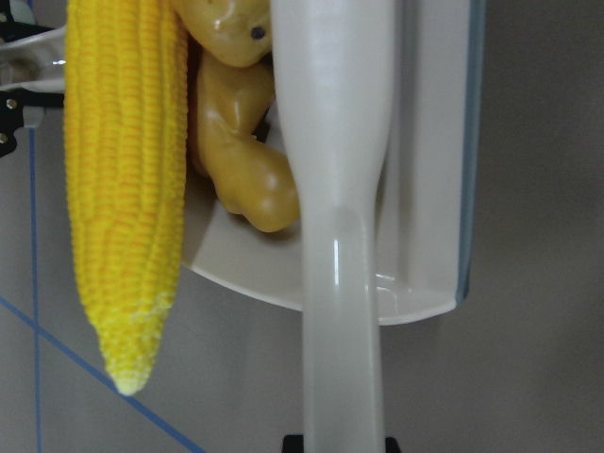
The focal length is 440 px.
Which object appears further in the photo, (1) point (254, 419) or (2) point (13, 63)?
(1) point (254, 419)

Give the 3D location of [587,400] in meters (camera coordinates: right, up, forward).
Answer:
(0.134, -0.082, 0.204)

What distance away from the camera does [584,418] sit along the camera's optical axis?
20.5 centimetres

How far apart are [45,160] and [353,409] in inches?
18.31

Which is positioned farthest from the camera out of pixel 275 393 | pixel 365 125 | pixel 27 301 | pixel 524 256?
pixel 27 301

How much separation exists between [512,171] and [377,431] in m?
0.146

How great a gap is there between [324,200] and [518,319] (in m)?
0.147

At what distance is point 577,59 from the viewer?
0.188 meters

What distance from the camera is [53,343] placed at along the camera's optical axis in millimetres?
514

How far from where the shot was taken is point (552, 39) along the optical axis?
192 millimetres

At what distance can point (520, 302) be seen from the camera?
215 millimetres

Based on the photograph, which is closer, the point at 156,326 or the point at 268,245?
the point at 156,326

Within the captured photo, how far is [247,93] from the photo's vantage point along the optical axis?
0.208 m

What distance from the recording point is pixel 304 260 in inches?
5.04

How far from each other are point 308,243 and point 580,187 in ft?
0.463

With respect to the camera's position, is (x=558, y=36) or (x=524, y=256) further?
(x=524, y=256)

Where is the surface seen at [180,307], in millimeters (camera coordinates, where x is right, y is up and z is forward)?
(-103, -69, 368)

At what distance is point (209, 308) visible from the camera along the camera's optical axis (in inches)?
13.65

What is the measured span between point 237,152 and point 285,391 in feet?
0.614

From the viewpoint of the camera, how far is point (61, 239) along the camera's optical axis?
46.7 centimetres

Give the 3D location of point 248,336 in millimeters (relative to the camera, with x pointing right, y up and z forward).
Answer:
(-41, -83, 327)

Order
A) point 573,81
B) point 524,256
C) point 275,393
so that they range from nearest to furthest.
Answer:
point 573,81 → point 524,256 → point 275,393

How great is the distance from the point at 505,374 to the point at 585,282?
0.202 feet
